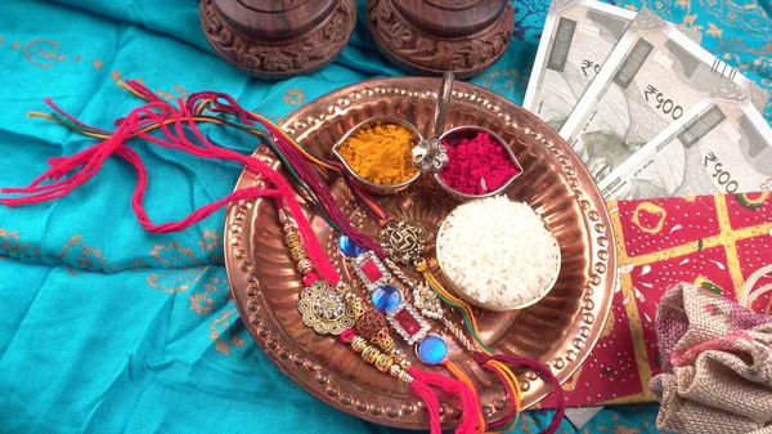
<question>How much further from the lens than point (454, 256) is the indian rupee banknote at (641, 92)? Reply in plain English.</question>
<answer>In this image, the indian rupee banknote at (641, 92) is behind point (454, 256) by roughly 8.5 cm.</answer>
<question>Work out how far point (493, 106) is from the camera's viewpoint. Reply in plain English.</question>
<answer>Looking through the camera, point (493, 106) is about 36.5 cm away.</answer>
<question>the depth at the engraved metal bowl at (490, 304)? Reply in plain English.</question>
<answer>The engraved metal bowl at (490, 304) appears at a camera distance of 32.1 cm.</answer>
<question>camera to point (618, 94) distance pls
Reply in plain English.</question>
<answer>From the look of it, point (618, 94) is 41.0 cm from the camera.</answer>
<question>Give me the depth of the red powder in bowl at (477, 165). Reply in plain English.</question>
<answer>The depth of the red powder in bowl at (477, 165) is 34.6 cm.</answer>
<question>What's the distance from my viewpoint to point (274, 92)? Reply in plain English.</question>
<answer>The range from the camera to point (274, 92) is 39.1 cm.</answer>
